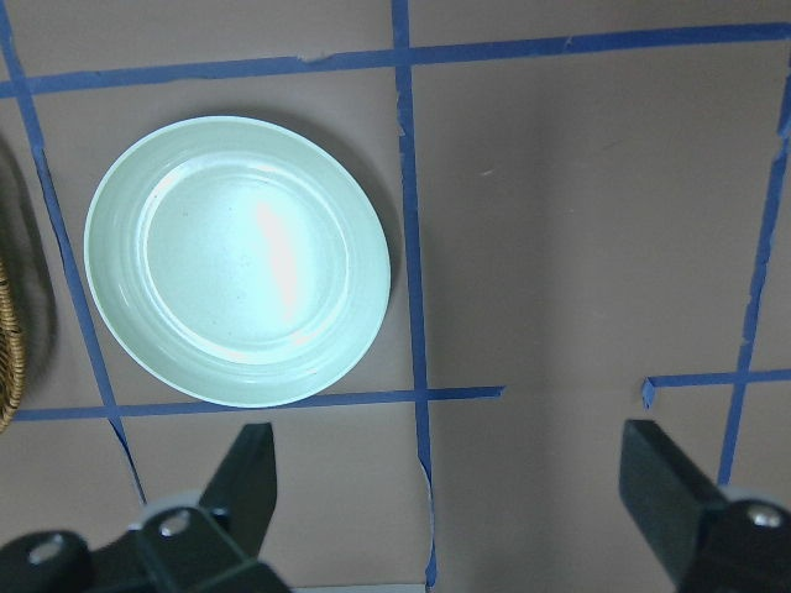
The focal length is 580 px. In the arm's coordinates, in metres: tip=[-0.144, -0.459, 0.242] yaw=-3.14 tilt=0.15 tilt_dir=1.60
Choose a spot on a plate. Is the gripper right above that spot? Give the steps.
Plate: at (235, 260)
Going straight down, the gripper lands at: (427, 226)
Error right in the image ~ -0.130 m
Error up in the image ~ -0.019 m
Image right, in the arm's axes = (cos(yaw), sin(yaw)) = (cos(-3.14), sin(-3.14)) = (-1.000, -0.002)
Image up, in the arm's axes = (-sin(yaw), cos(yaw)) = (0.002, -1.000)
Move = error right * image right + error up * image up = -0.130 * (-1.000, -0.002) + (-0.019) * (0.002, -1.000) = (0.130, 0.019) m
Goal = tip + move = (-0.144, -0.459) + (0.130, 0.019) = (-0.014, -0.440) m
Length of the move = sqrt(0.130**2 + 0.019**2) = 0.131 m
Lined up (within 0.02 m)? 0.131 >= 0.02, so no
